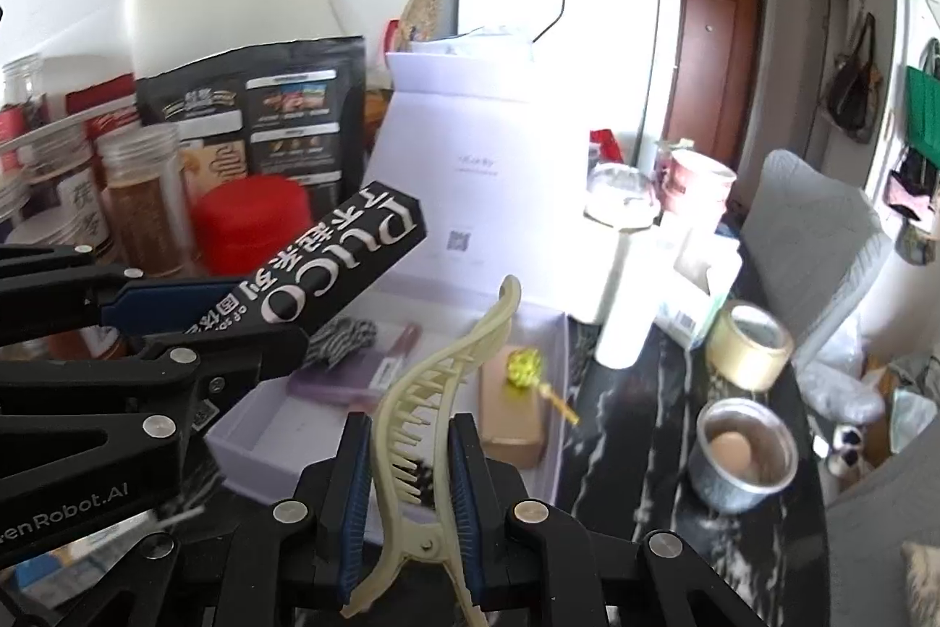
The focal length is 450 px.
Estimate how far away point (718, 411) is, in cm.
29.1
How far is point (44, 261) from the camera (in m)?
0.112
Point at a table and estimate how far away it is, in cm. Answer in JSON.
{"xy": [637, 466], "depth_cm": 30.9}
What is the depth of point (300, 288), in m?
0.142
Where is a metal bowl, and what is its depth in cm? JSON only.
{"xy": [742, 455], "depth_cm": 26.6}
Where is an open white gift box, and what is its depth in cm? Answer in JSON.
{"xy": [493, 177], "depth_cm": 41.8}
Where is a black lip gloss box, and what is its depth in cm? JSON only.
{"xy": [333, 263], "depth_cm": 14.6}
